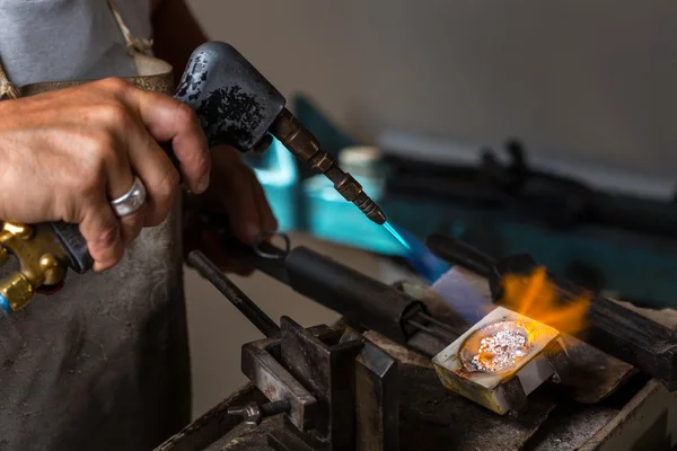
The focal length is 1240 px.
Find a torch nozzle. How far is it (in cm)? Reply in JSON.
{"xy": [323, 164], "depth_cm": 74.4}
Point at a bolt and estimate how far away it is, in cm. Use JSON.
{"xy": [260, 410], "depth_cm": 68.0}
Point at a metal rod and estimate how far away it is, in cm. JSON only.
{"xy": [234, 293], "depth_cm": 80.4}
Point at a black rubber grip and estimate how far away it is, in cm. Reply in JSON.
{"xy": [217, 112], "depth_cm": 74.0}
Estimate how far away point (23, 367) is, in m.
0.775
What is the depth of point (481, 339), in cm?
74.4
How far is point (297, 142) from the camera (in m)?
0.744
